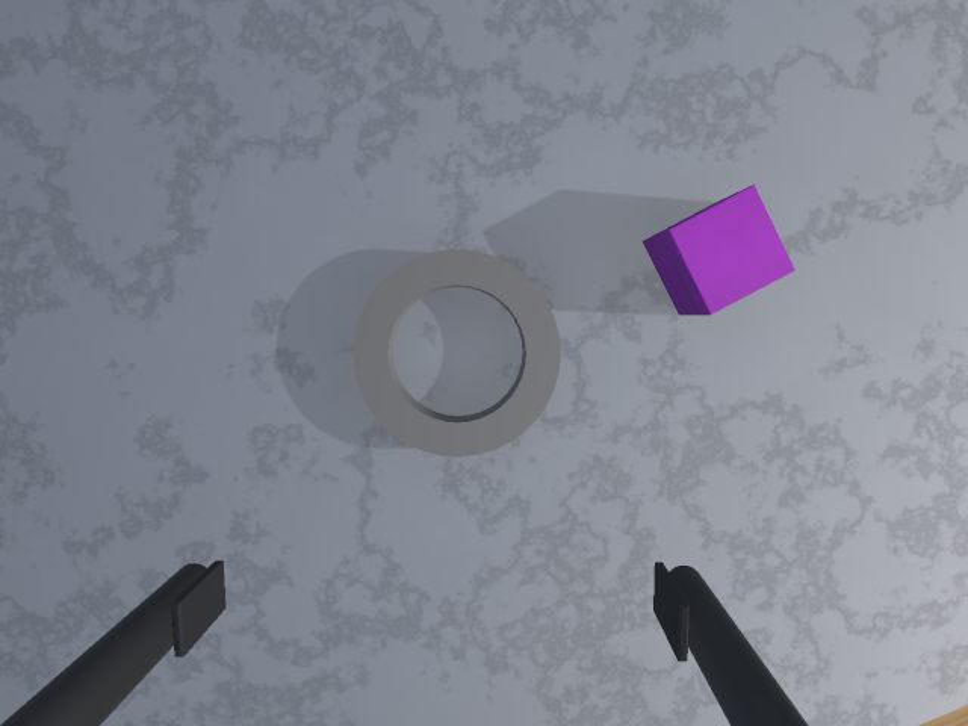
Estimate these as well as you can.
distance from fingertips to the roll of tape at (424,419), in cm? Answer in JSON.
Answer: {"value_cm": 20.7}
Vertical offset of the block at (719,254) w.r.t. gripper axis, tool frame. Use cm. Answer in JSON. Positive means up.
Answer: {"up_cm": 8.5}
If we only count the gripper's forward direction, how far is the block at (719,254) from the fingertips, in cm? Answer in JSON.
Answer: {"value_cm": 19.1}
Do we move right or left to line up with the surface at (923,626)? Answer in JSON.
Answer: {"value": "right"}
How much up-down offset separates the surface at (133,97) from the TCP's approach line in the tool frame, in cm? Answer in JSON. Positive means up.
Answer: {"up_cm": 17.5}
